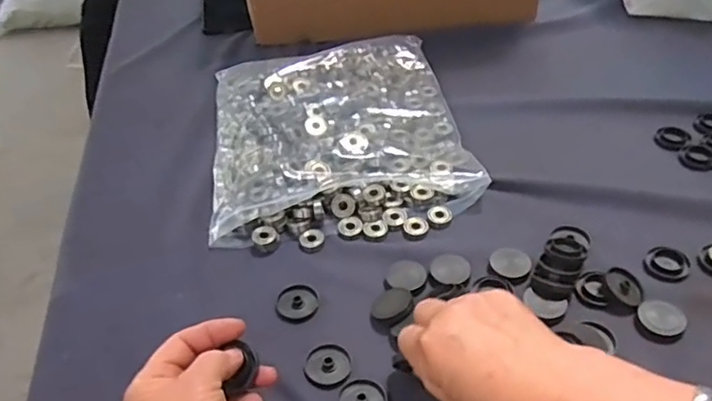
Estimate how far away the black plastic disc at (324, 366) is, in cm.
43.1
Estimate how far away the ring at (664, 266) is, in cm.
47.9
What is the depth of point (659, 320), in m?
0.436
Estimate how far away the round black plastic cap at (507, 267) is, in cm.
48.5
